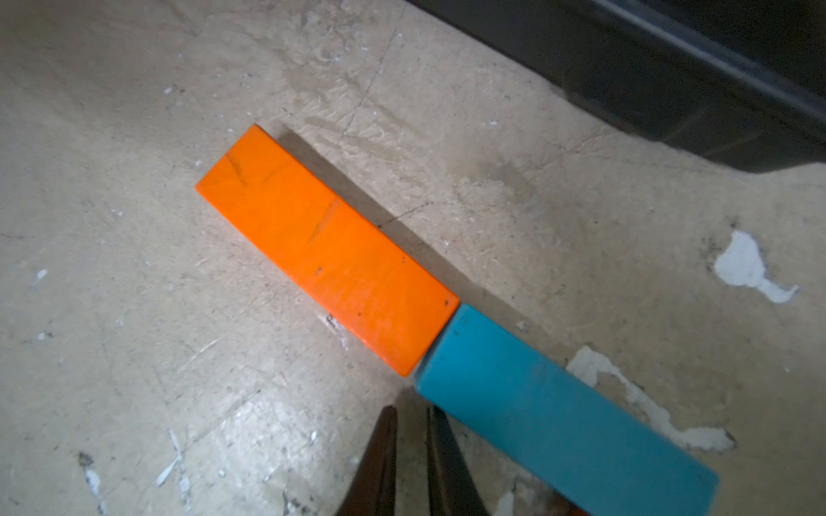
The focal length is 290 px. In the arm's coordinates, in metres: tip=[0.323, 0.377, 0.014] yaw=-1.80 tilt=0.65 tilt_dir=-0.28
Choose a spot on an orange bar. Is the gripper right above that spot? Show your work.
Orange bar: pixel (326, 250)
Where the gripper would land: (411, 419)
Gap right in the image: about -0.028 m
Gap up in the image: about 0.051 m
Image right, in the arm's axes = (cos(yaw), sin(yaw)) = (cos(-1.80), sin(-1.80)) = (-0.227, -0.974)
Image up, in the arm's axes = (-sin(yaw), cos(yaw)) = (0.974, -0.227)
Move = gap right * image right + gap up * image up = -0.028 * (-0.227, -0.974) + 0.051 * (0.974, -0.227) = (0.056, 0.016) m
Goal = tip + move = (0.323, 0.377) + (0.056, 0.016) = (0.379, 0.393) m
Distance to move = sqrt(0.056^2 + 0.016^2) = 0.058 m
Lined up (within 0.02 m)? 0.058 >= 0.02, so no
